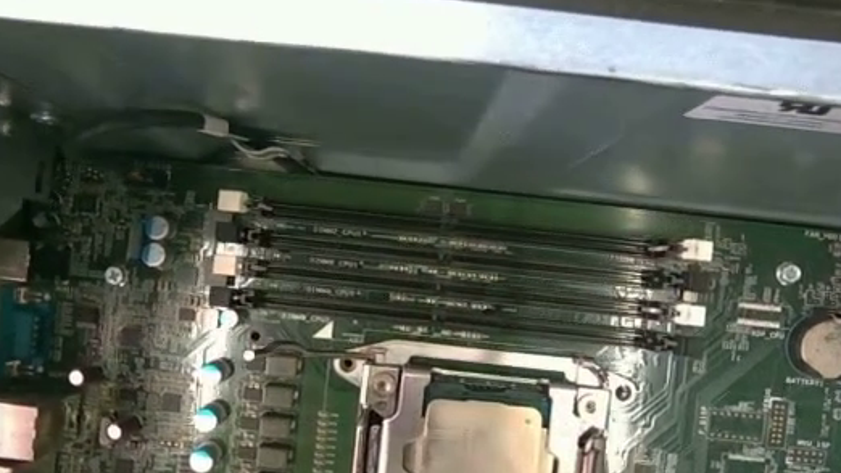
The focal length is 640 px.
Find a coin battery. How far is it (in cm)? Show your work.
Pixel: (830, 346)
Edges: (816, 377), (833, 310)
Size in pixels = √((833 − 816)² + (377 − 310)²) = 69 px
Actual size ≈ 2.3 cm
Distance from the camera = focal length × actual size ÷ size in pixels = 640 × 2.3 ÷ 69 = 21.3 cm
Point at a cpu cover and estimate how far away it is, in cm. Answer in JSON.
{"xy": [376, 443], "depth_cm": 21.2}
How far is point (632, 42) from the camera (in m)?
0.07
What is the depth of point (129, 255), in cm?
21.8
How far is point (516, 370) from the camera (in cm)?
21.5
